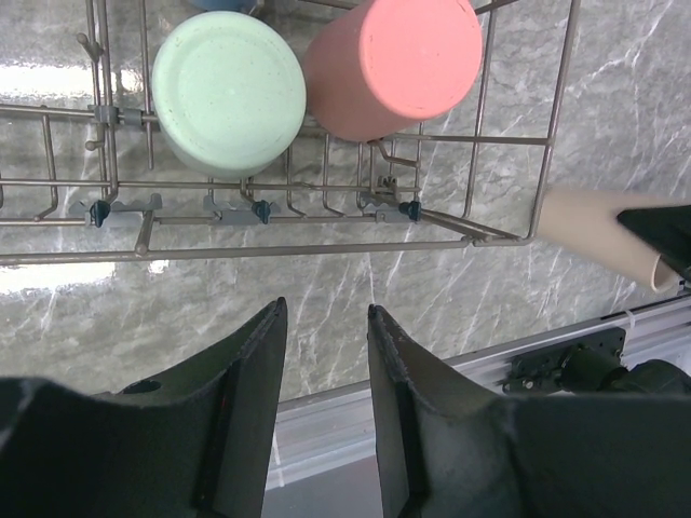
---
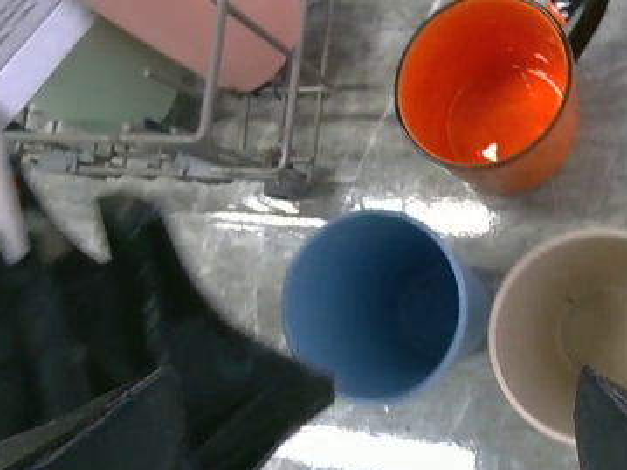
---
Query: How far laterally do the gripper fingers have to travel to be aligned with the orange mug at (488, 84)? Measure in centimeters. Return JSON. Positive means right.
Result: {"right_cm": 5.7}
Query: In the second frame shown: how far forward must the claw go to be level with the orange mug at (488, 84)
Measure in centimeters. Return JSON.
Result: {"result_cm": 27.9}
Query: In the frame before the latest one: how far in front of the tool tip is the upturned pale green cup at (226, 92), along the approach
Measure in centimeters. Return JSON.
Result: {"result_cm": 7.6}
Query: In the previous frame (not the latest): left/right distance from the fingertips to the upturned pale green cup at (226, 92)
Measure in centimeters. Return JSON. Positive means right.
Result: {"right_cm": -4.2}
